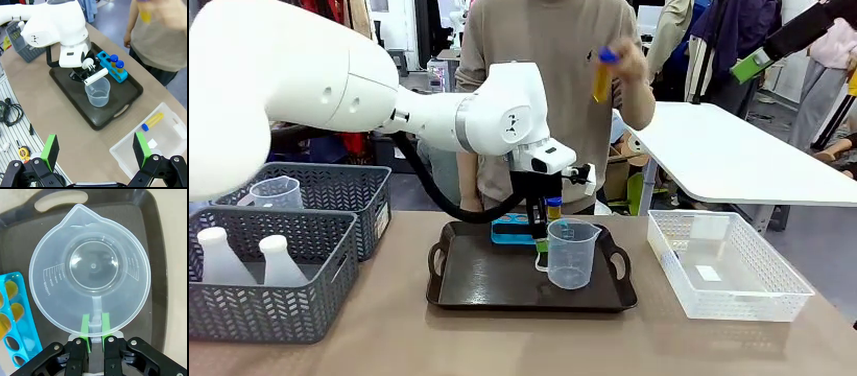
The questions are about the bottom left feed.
**Question:** From this vantage point, how far off is the blue rack at pixel (22, 322)?
**Answer:** 203 millimetres

**Question:** What is the depth value of the point at (19, 227)?
**Answer:** 206 millimetres

**Question:** Say the depth of the point at (8, 300).
**Answer:** 168 millimetres

**Question:** What distance separates the point at (53, 233) from the camera?
**Answer:** 106 millimetres

**Question:** How distant is the blue rack at pixel (22, 322) from the point at (109, 202)?
**Answer:** 237 millimetres

**Question:** What's the depth of the point at (164, 222) in this frame?
**Answer:** 209 millimetres

**Question:** how far apart the point at (164, 222) and the point at (155, 322)
**Answer:** 175 millimetres

**Question:** How long would a straight line from the point at (2, 276) to the point at (19, 227) be?
**Answer:** 92 millimetres

